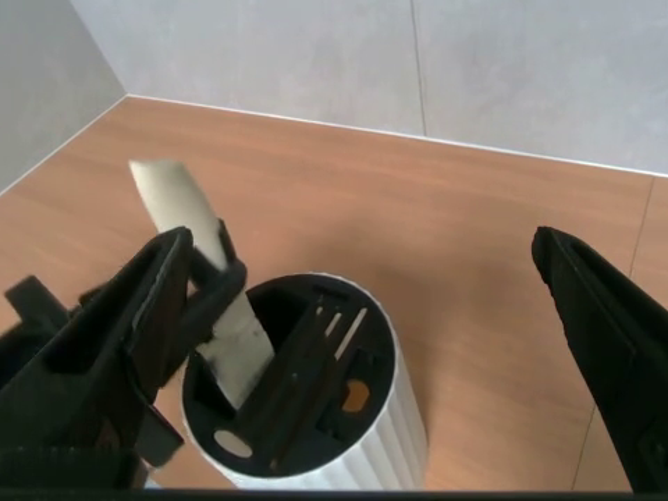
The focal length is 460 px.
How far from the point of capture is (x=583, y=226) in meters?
0.527

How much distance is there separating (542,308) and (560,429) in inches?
5.10

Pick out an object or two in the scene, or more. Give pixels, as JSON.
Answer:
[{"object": "utensil", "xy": [189, 209]}, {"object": "holder", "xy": [368, 439]}]

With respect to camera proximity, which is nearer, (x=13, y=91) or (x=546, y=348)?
(x=546, y=348)

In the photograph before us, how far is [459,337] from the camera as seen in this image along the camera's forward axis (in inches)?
20.09

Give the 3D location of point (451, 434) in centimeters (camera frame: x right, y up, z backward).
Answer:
(11.5, -18.1, -44.6)

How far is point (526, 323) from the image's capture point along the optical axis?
49.6cm

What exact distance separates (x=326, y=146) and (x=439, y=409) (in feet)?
1.525

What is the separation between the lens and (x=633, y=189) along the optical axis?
537mm

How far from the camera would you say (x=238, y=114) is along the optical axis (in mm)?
898

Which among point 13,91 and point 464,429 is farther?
point 13,91

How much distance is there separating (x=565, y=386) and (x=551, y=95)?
1.106 feet

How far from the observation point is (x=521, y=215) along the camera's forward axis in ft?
1.857

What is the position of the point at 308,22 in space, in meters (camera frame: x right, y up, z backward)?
(-0.037, 0.329, -0.655)

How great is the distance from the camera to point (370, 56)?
640mm

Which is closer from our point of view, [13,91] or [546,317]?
[546,317]

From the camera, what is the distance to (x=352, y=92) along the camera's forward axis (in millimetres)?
705

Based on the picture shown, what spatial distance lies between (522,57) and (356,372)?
0.440 m
